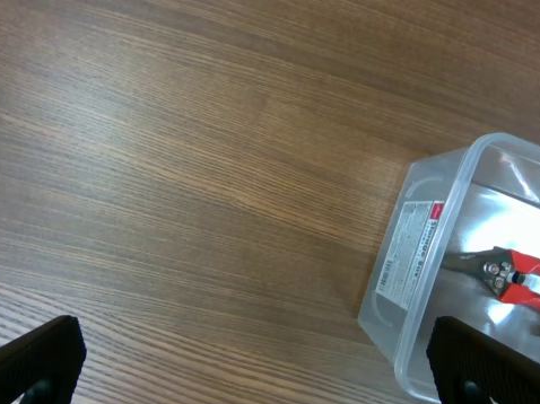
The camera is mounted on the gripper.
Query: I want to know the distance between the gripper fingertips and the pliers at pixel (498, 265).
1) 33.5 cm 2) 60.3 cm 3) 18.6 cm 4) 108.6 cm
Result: 1)
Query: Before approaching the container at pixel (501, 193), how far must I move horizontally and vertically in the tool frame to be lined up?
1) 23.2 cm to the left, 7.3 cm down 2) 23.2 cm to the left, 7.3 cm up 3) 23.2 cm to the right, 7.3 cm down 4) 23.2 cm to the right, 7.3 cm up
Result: 3)
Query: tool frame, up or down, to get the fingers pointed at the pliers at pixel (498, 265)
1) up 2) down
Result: 2)
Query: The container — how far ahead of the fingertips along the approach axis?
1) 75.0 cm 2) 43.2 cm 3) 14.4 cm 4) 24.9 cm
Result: 4)
